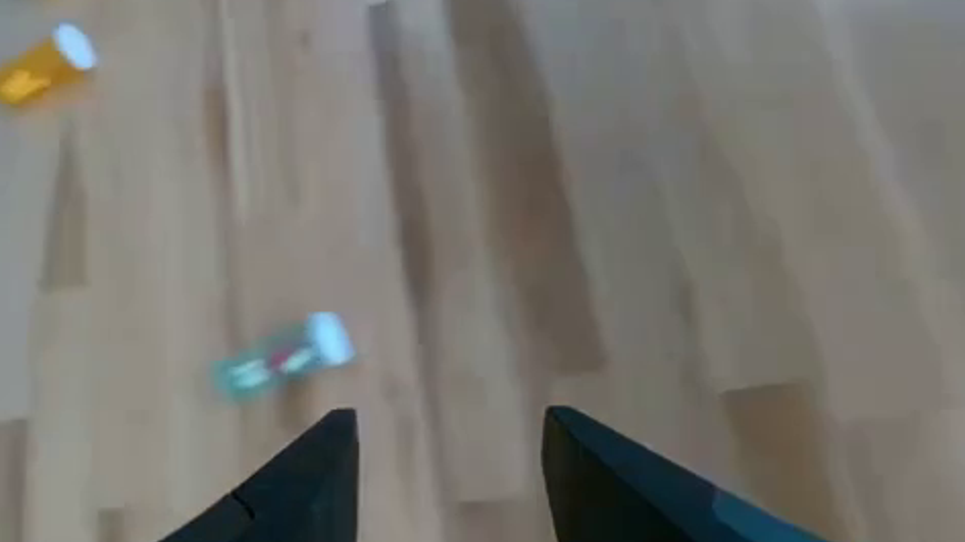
The white cap at <70, 37> lies ahead of the gripper tips, along the gripper axis, by 34 cm.
To point right at the white cap at <70, 37>, I need to shift 21 cm left and 8 cm up.
